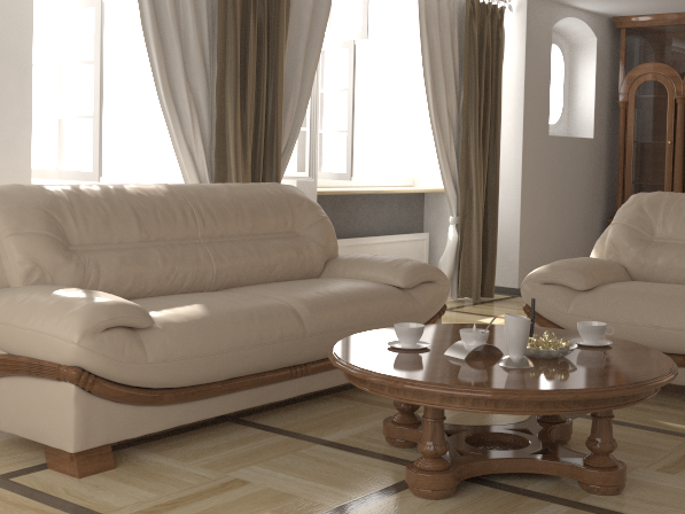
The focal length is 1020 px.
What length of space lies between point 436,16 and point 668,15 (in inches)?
97.7

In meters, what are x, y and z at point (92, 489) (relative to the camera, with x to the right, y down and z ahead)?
(-0.76, 0.71, 3.21)

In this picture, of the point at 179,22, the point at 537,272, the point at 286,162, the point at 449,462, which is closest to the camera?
the point at 449,462

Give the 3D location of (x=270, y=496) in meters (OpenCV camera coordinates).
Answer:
(-0.22, 0.73, 3.16)

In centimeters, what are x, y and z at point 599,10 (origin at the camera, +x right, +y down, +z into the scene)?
(213, -204, 825)

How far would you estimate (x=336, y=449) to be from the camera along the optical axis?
3666 mm

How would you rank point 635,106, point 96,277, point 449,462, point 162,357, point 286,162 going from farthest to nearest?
1. point 635,106
2. point 286,162
3. point 96,277
4. point 162,357
5. point 449,462

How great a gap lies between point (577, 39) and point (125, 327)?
6143 mm

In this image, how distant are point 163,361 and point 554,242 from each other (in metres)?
5.24

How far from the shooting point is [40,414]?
11.1ft

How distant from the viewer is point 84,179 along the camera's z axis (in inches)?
203

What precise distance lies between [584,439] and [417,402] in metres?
1.07

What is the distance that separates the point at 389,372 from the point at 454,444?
50 cm

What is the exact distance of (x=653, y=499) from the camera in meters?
3.16

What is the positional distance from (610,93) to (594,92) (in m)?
0.31

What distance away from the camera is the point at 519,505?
3100 millimetres

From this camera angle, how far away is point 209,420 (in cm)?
403

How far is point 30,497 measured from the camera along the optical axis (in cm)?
314

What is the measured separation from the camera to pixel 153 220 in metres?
4.23

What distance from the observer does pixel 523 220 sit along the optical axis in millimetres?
7746

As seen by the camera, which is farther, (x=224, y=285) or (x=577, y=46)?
(x=577, y=46)

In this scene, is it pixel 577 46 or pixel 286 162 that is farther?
pixel 577 46
